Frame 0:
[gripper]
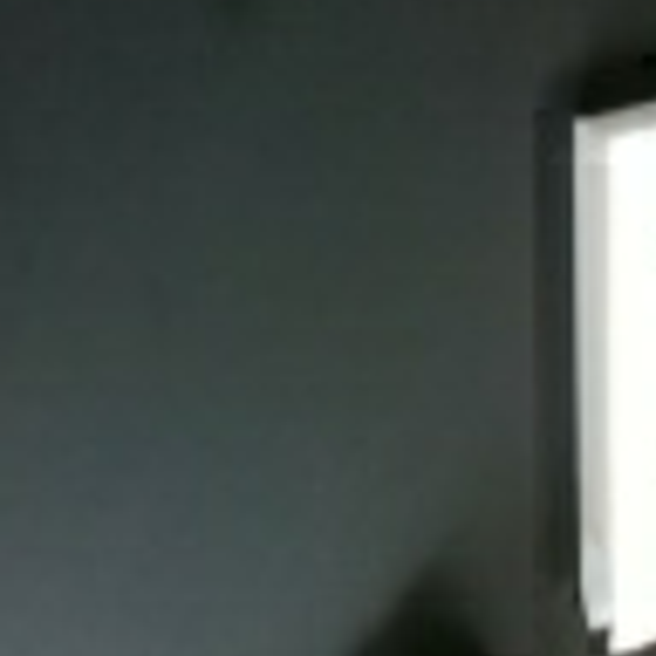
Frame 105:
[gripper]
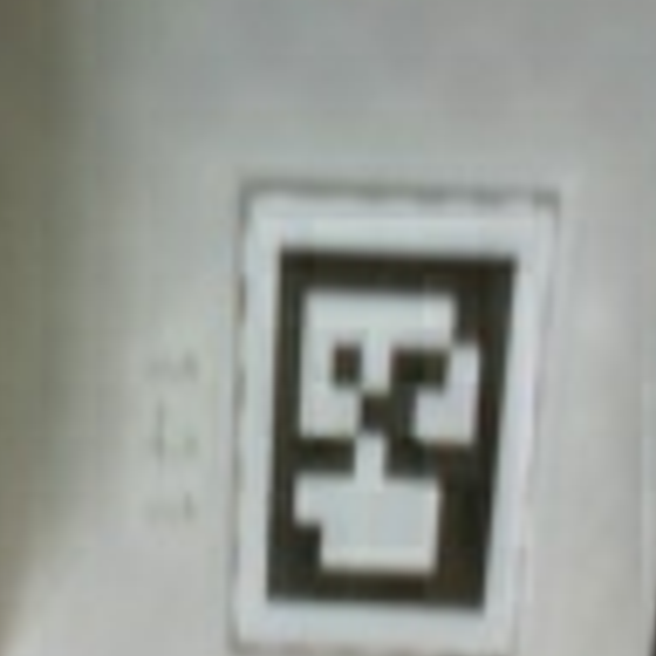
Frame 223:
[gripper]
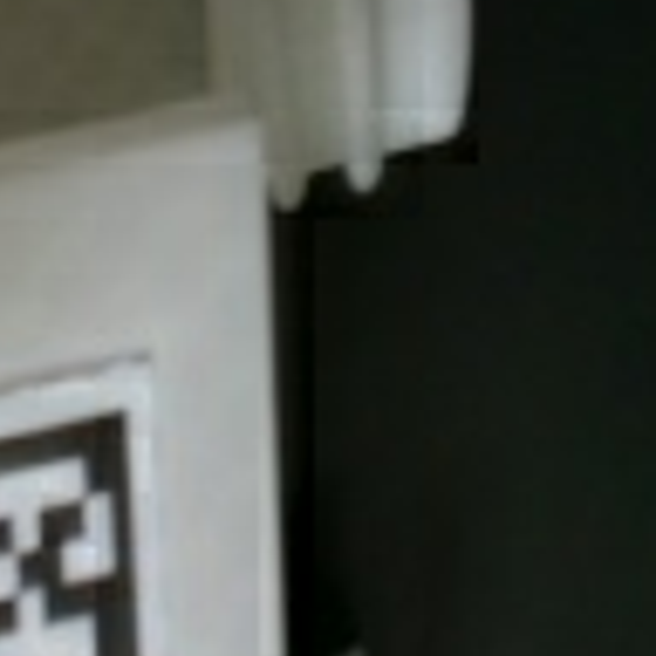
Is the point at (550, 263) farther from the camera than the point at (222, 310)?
yes
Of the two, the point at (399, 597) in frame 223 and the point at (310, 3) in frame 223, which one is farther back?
the point at (399, 597) in frame 223
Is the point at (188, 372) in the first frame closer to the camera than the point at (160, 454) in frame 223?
no
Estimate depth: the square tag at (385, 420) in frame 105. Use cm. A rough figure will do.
~10 cm
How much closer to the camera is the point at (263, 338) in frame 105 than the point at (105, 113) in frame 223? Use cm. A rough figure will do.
7 cm
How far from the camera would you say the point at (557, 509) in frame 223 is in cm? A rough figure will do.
~18 cm
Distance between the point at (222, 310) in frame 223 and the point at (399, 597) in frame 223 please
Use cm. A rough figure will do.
~8 cm
